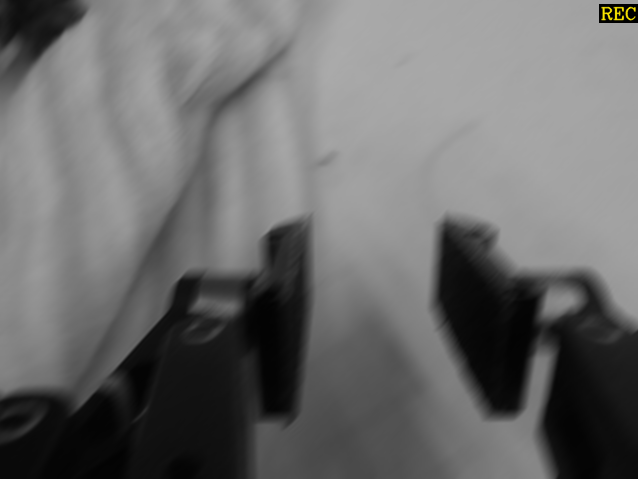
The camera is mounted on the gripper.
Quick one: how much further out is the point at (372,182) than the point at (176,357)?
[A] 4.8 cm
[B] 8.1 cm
B
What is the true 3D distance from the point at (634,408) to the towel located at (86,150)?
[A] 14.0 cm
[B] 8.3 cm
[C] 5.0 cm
A
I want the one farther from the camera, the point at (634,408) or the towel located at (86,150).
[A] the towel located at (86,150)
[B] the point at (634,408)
A
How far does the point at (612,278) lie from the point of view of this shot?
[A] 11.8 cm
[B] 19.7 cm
A
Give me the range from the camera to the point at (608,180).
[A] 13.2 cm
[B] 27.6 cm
A
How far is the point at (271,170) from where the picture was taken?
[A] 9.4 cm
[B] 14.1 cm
B
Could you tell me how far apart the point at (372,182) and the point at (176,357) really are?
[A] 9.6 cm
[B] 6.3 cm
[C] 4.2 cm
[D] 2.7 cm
A
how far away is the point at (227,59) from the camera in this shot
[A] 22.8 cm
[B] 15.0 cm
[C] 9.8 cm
B
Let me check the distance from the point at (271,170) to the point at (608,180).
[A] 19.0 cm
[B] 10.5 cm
B
